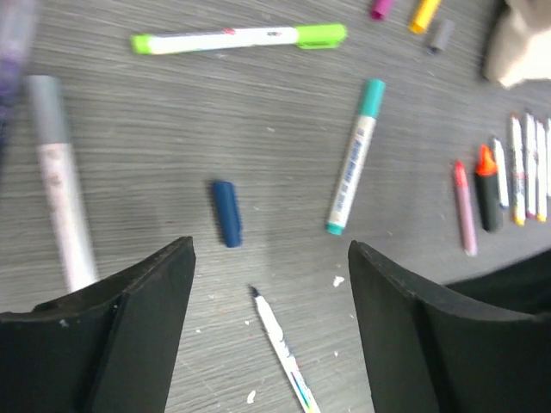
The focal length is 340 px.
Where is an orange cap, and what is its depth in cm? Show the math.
Pixel: (486, 168)
Edges: (486, 145), (486, 175)
Size in the image = 175 − 145 = 30 px
Physical size ≈ 3.1 cm
Distance from the camera = focal length × physical size / size in the image = 340 × 3.1 / 30 = 35.1 cm
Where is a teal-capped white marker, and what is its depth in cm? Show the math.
Pixel: (360, 141)
Edges: (333, 234), (378, 79)
Size in the image = √((378 − 333)² + (234 − 79)²) = 161 px
Physical size ≈ 12.3 cm
Distance from the camera = focal length × physical size / size in the image = 340 × 12.3 / 161 = 26.0 cm
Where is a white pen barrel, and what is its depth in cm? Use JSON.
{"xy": [60, 176], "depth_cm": 15.7}
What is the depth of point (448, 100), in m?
0.32
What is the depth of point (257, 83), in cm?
21.5
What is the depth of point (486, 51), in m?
0.34
